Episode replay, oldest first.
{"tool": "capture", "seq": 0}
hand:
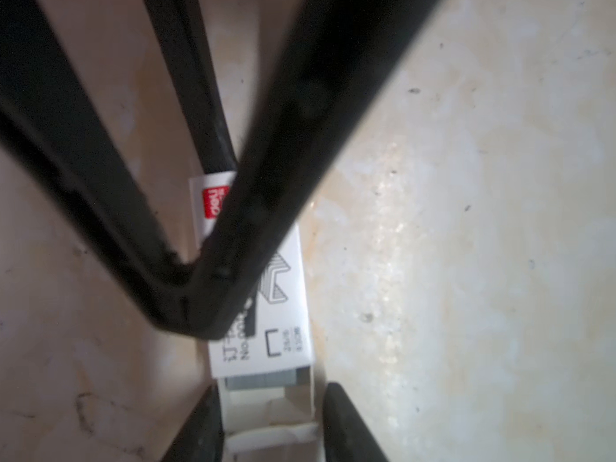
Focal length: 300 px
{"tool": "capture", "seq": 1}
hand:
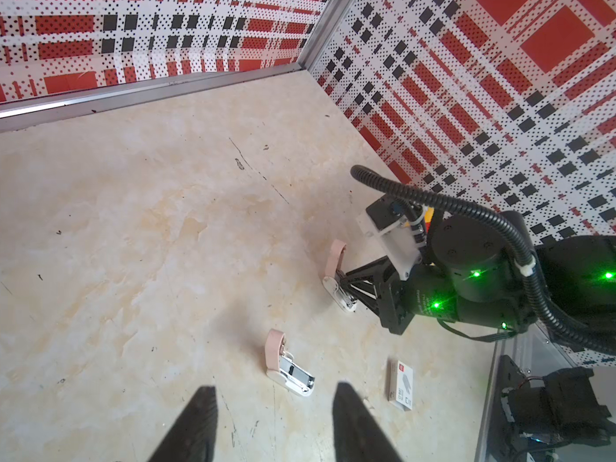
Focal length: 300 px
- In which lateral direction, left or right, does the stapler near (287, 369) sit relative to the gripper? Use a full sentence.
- Measured against the claw, the stapler near (287, 369) lies right.
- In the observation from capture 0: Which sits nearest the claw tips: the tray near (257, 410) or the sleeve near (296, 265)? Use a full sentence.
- The fingertips lie closer to one of the tray near (257, 410) and the sleeve near (296, 265): the tray.
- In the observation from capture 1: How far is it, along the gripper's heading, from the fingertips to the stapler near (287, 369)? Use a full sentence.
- The forward offset of the stapler near (287, 369) from the gripper's fingertips along the approach axis is 183 mm.
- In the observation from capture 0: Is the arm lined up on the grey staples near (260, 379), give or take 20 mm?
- yep
